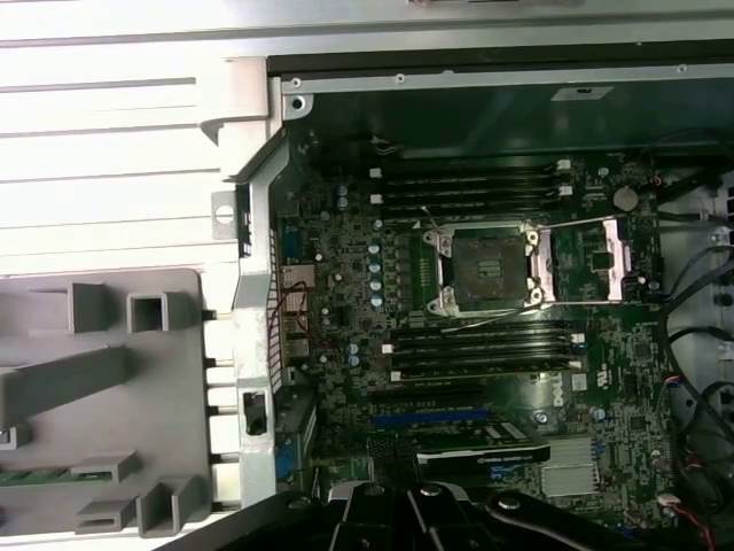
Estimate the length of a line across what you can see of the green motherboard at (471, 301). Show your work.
Physical size ≈ 25.6 cm
Edges: (466, 164), (480, 486)
Size in the image = √((480 - 466)² + (486 - 164)²) = 322 px
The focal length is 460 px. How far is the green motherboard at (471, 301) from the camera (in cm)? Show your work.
Distance = focal length · physical size / size in the image = 460 · 25.6 / 322 = 36.6 cm
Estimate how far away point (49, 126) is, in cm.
38.1
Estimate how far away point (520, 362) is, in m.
0.360
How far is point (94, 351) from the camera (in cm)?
33.5
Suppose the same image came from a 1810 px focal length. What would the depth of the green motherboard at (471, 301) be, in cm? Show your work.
Distance = focal length · physical size / size in the image = 1810 · 25.6 / 322 = 143.9 cm
